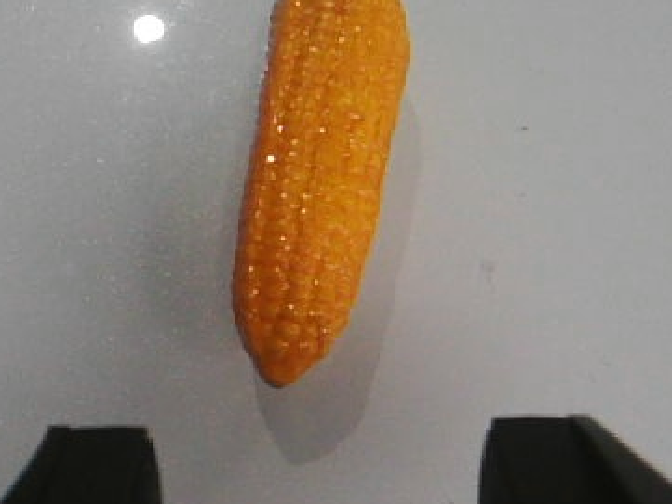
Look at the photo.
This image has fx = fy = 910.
(1) Answer this for the image: point (537, 231) closer to the camera than point (308, 201)?
Solution: No
(2) I want to know how far point (572, 406) is from the camera. Round it.
Solution: 29 cm
(3) Depth of point (123, 419) from the viewer? Round it.
Solution: 28 cm
(4) Work out how far point (123, 419) is from point (658, 253). Round it.
Solution: 18 cm
(5) What's the distance from my viewpoint to point (533, 144)? Round it.
Solution: 32 cm
